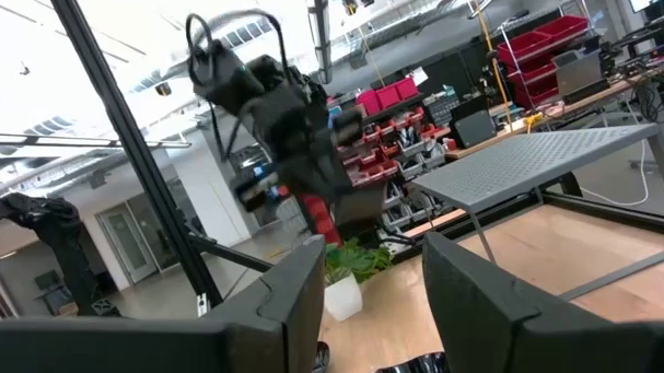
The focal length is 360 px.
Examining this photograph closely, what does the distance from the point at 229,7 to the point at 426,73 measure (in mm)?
2412

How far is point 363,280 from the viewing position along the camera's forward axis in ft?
2.39

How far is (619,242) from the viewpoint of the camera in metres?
0.48

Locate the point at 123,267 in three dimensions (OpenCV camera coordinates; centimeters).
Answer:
(-276.0, 107.0, 467.4)

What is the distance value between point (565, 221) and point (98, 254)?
211.83 inches

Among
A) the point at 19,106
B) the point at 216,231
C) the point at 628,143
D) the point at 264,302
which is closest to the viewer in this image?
the point at 264,302

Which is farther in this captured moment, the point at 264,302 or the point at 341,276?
the point at 341,276

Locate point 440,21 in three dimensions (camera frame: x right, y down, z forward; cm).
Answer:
(142.4, -217.1, 461.4)

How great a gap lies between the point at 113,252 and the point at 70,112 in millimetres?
1871

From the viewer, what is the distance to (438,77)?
4.41 metres

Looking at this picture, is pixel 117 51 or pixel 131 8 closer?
pixel 131 8

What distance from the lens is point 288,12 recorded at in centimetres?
394.2

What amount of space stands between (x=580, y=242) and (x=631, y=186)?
2581 millimetres

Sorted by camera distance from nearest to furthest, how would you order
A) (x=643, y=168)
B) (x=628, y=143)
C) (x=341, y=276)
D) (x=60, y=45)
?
(x=628, y=143) < (x=341, y=276) < (x=643, y=168) < (x=60, y=45)

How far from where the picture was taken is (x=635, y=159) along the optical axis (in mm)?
2846

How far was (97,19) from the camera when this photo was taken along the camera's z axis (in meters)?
3.03

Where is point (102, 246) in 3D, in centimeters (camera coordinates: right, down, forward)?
(-301.7, 79.1, 464.7)

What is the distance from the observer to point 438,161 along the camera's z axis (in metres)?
2.26

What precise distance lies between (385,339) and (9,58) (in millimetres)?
3835

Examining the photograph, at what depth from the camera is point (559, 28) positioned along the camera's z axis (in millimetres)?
3727

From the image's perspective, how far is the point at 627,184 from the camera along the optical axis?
2.49m

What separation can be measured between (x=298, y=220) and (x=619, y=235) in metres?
2.55
